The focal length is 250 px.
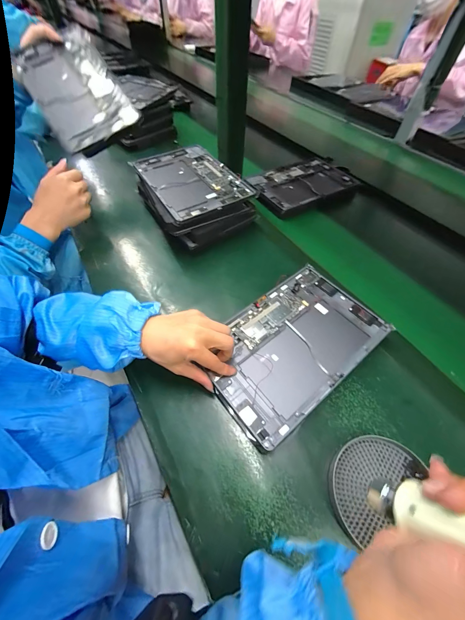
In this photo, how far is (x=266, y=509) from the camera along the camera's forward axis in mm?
271

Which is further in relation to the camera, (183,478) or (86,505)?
(86,505)

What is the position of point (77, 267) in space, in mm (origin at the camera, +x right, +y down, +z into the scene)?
(-386, -107, 619)

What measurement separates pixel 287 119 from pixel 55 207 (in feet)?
3.683

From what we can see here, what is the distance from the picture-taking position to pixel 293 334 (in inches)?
14.53

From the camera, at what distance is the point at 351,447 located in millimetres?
300

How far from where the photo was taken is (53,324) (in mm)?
328

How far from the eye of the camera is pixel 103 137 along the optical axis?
20.95 inches

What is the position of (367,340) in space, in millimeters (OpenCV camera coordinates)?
(196, 45, 360)

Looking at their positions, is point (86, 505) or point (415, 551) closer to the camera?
point (415, 551)

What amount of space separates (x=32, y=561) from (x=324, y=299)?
433 mm

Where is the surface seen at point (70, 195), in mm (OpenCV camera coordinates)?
(-301, -212, 460)

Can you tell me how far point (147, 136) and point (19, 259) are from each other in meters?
0.590

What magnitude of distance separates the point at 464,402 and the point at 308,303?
239 mm

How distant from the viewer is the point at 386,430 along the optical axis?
317 millimetres

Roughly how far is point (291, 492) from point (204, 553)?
0.108 meters

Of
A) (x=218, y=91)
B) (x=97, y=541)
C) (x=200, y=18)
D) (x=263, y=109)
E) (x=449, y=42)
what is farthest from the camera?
(x=200, y=18)

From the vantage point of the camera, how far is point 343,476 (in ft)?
0.932

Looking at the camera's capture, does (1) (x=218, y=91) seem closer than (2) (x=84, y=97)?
Yes

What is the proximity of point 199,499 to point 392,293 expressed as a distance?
1.493ft

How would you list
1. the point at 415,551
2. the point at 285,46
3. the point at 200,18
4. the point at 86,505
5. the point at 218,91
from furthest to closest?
the point at 200,18
the point at 285,46
the point at 218,91
the point at 86,505
the point at 415,551

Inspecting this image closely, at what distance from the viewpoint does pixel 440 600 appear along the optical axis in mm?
115

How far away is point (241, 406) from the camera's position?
311 mm
